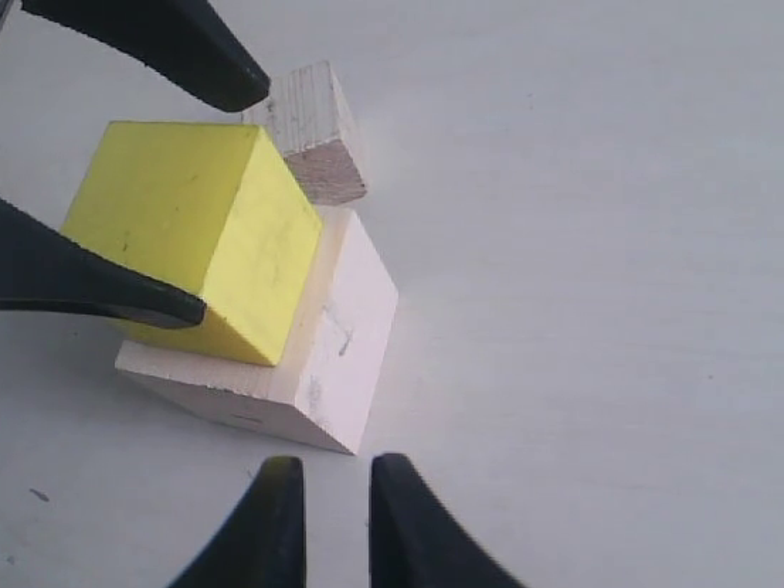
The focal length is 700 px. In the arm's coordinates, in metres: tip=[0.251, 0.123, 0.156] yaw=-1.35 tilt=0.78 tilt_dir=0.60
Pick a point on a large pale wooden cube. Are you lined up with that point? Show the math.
Large pale wooden cube: pixel (309, 400)
Where the gripper would land, going straight down: (478, 550)
Offset right in the image: about -0.049 m
Offset up in the image: about 0.050 m
Image right, in the arm's axes = (cos(yaw), sin(yaw)) = (cos(-1.35), sin(-1.35)) = (0.219, -0.976)
Image up, in the arm's axes = (-sin(yaw), cos(yaw)) = (0.976, 0.219)
Move = offset right * image right + offset up * image up = -0.049 * (0.219, -0.976) + 0.050 * (0.976, 0.219) = (0.038, 0.059) m
Target = tip + move = (0.251, 0.123) + (0.038, 0.059) = (0.289, 0.182) m
Distance to move = sqrt(0.038^2 + 0.059^2) = 0.070 m
Lined up (within 0.02 m)? 0.070 >= 0.02, so no
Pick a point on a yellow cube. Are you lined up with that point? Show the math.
Yellow cube: pixel (196, 206)
Where the gripper would land, going straight down: (478, 550)
Offset right in the image: about -0.061 m
Offset up in the image: about 0.095 m
Image right, in the arm's axes = (cos(yaw), sin(yaw)) = (cos(-1.35), sin(-1.35)) = (0.219, -0.976)
Image up, in the arm's axes = (-sin(yaw), cos(yaw)) = (0.976, 0.219)
Move = offset right * image right + offset up * image up = -0.061 * (0.219, -0.976) + 0.095 * (0.976, 0.219) = (0.079, 0.080) m
Target = tip + move = (0.251, 0.123) + (0.079, 0.080) = (0.330, 0.203) m
Distance to move = sqrt(0.079^2 + 0.080^2) = 0.112 m
Lined up (within 0.02 m)? 0.112 >= 0.02, so no
